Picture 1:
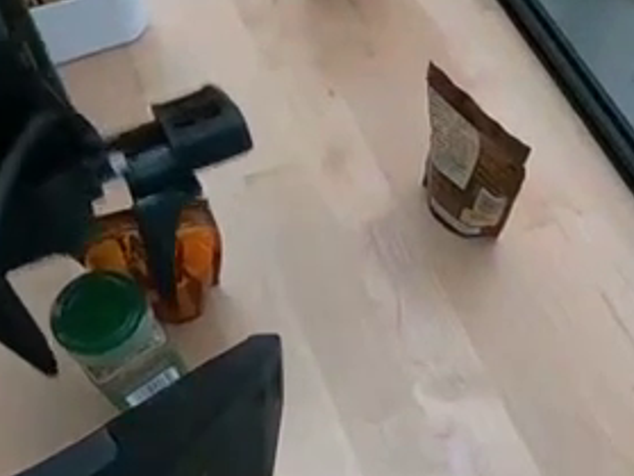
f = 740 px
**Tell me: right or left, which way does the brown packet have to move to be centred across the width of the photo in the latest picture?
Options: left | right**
left

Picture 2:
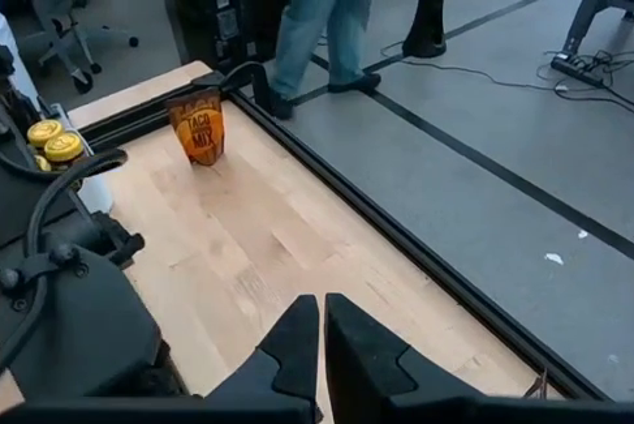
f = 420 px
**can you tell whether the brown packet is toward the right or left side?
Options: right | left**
left

